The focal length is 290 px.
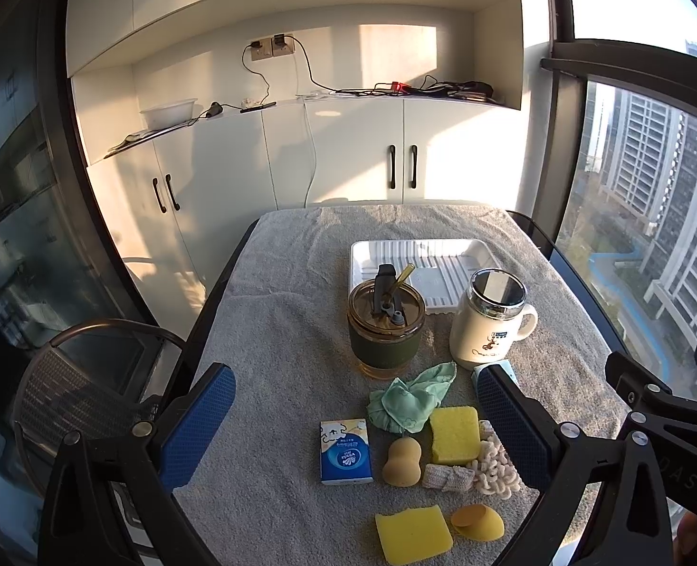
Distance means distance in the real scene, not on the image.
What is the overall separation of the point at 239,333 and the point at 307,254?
0.23m

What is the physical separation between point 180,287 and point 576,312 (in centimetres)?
129.4

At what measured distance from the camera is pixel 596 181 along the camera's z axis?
0.66 m

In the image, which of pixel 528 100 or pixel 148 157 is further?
pixel 148 157

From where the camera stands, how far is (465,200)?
83.6cm

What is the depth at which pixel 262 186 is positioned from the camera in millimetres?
815

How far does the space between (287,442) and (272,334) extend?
0.592 ft

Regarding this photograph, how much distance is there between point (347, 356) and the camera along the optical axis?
39.8cm

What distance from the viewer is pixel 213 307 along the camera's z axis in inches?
19.67

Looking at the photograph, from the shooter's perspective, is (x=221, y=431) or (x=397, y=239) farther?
(x=397, y=239)

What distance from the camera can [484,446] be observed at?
249 mm

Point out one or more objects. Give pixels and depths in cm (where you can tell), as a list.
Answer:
- lidded mug (491, 324): 30.7 cm
- crumpled green cloth (407, 398): 28.7 cm
- orange teardrop puff (478, 522): 18.2 cm
- tan gourd-shaped puff (402, 461): 24.9 cm
- glass tumbler (385, 331)
- towel-covered counter (272, 516): 23.1 cm

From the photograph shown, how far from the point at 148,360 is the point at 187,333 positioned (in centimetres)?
26.5

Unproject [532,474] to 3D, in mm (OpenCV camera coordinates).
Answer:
(54, 56, 60)

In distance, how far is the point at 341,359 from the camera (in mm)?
394

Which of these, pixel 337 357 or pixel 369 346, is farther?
pixel 337 357

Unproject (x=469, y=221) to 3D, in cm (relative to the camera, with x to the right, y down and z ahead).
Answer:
(30.2, -15.6, 68.1)

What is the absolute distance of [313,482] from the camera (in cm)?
26.5
